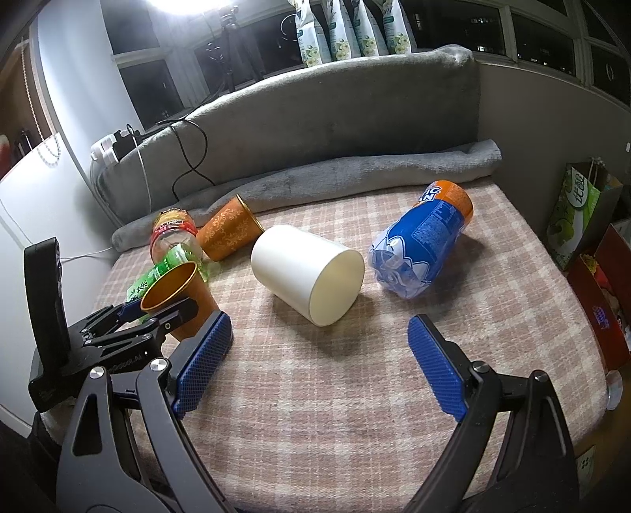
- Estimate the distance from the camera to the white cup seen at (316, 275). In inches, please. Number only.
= 7.1
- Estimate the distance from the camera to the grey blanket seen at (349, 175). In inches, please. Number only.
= 13.5
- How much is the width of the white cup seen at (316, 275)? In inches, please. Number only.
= 2.5
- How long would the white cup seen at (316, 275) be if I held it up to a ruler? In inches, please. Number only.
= 4.4
